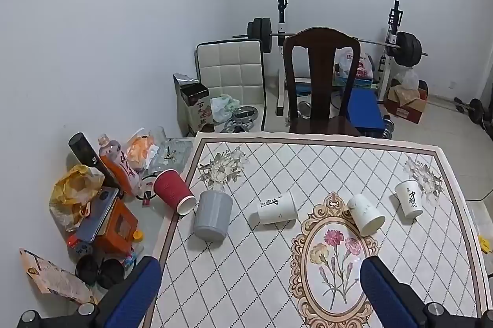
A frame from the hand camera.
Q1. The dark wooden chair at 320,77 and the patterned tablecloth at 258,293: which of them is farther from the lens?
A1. The dark wooden chair

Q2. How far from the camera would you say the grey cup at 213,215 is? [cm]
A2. 53.5cm

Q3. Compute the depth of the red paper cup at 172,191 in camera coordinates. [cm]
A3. 59.5cm

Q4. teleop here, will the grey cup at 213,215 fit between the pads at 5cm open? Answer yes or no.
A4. No

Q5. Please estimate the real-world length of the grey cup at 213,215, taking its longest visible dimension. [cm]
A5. 12.2cm

